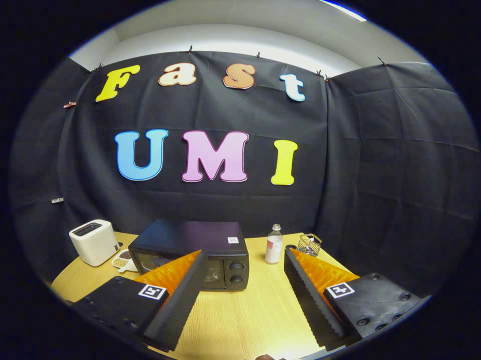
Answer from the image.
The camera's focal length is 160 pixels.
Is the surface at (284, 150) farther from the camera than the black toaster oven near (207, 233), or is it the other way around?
The surface at (284, 150).
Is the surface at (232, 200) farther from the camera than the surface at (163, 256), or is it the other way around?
The surface at (232, 200).
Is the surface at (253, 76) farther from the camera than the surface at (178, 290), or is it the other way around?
The surface at (253, 76).
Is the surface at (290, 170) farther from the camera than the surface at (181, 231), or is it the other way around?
The surface at (290, 170).
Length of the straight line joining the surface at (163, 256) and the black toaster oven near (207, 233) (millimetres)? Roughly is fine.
About 174 mm.
